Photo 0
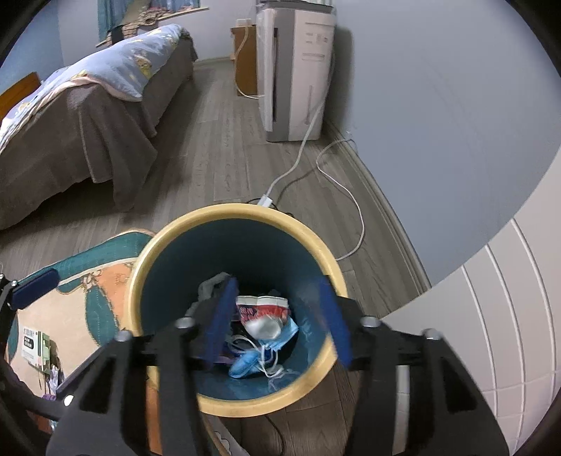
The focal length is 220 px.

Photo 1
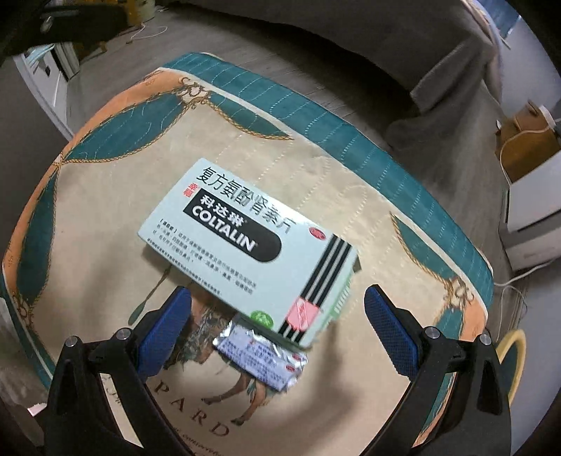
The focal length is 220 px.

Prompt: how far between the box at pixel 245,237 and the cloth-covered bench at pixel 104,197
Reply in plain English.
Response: The straight-line distance between the box at pixel 245,237 and the cloth-covered bench at pixel 104,197 is 13.2 cm.

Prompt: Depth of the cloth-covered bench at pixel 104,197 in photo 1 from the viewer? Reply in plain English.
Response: The depth of the cloth-covered bench at pixel 104,197 in photo 1 is 13.7 cm.

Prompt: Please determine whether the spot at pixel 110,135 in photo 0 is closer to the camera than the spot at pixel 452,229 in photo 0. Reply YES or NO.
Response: NO

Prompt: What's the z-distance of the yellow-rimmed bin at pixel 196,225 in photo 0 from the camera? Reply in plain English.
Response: The yellow-rimmed bin at pixel 196,225 in photo 0 appears at a camera distance of 28.0 cm.

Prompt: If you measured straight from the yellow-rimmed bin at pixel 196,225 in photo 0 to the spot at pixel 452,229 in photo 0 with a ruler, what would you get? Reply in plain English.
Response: The estimated distance from the spot at pixel 452,229 in photo 0 to the yellow-rimmed bin at pixel 196,225 in photo 0 is 48.6 cm.

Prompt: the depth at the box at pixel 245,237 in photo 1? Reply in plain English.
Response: The image puts the box at pixel 245,237 in photo 1 at a depth of 12.2 cm.

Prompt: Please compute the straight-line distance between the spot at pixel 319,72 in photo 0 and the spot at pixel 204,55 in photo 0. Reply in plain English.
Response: From the spot at pixel 319,72 in photo 0 to the spot at pixel 204,55 in photo 0 it is 250.9 cm.

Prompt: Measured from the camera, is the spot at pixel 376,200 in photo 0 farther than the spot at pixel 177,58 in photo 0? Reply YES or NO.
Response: NO

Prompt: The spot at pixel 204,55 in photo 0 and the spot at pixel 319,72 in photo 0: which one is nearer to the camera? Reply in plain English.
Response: The nearer to the camera, of the spot at pixel 204,55 in photo 0 and the spot at pixel 319,72 in photo 0, is the spot at pixel 319,72 in photo 0.

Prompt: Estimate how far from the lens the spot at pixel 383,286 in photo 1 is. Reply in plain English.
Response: Measured from the camera, the spot at pixel 383,286 in photo 1 is 14.5 cm away.

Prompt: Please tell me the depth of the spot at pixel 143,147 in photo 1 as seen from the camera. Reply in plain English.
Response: The z-distance from the camera to the spot at pixel 143,147 in photo 1 is 15.4 cm.

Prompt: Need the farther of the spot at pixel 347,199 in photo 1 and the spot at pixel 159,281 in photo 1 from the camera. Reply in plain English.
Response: For the spot at pixel 347,199 in photo 1 versus the spot at pixel 159,281 in photo 1, the deeper object is the spot at pixel 347,199 in photo 1.

